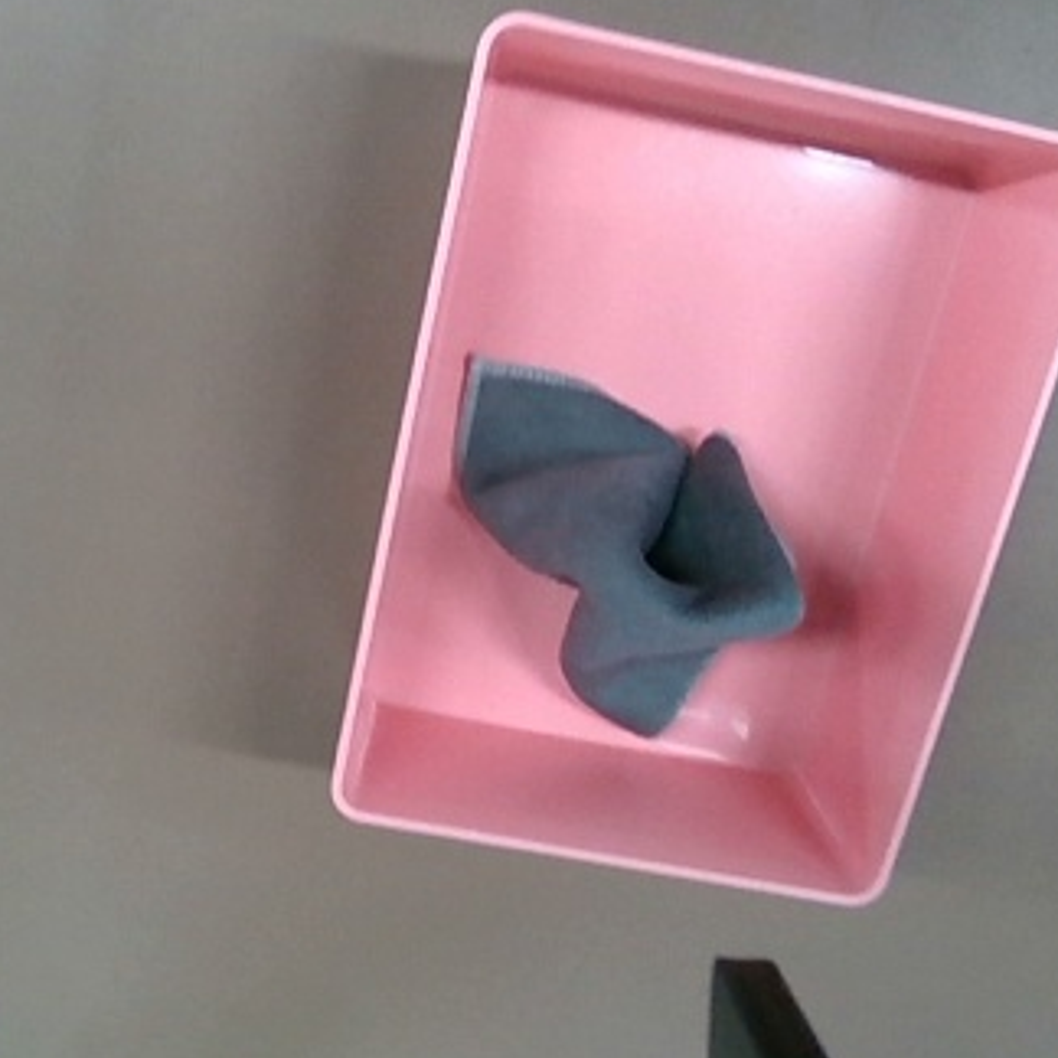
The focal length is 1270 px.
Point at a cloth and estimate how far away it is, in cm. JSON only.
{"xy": [628, 560], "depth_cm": 51.2}
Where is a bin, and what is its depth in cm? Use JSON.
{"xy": [997, 393], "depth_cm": 51.6}
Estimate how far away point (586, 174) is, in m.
0.55
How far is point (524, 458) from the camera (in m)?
0.58
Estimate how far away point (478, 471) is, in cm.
58.9
